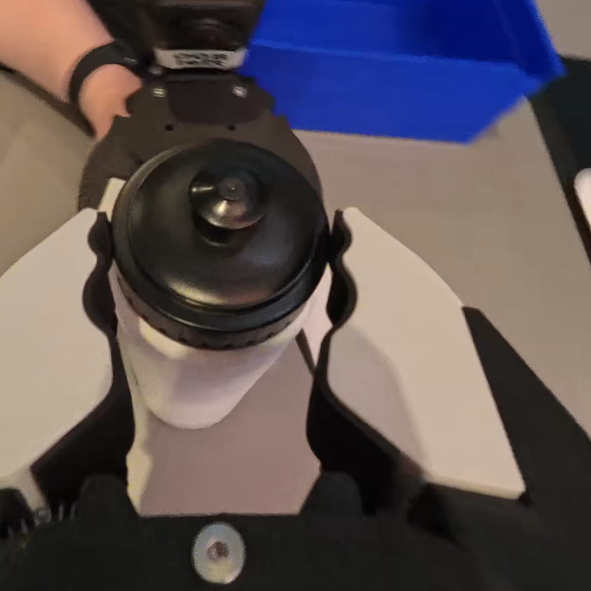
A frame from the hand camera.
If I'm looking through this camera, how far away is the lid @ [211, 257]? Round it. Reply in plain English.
In camera coordinates, the lid @ [211, 257] has a depth of 5 inches.

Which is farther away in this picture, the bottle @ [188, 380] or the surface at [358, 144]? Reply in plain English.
Comparing the bottle @ [188, 380] with the surface at [358, 144], the object at greater depth is the surface at [358, 144].

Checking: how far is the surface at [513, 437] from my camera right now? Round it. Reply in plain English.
Seen from the camera, the surface at [513, 437] lies at a depth of 3 inches.

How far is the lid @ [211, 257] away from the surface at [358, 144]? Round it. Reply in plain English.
The lid @ [211, 257] and the surface at [358, 144] sit about 13 inches from each other.

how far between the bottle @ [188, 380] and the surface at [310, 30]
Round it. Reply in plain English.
Measured in 3D, the distance from the bottle @ [188, 380] to the surface at [310, 30] is 17 inches.

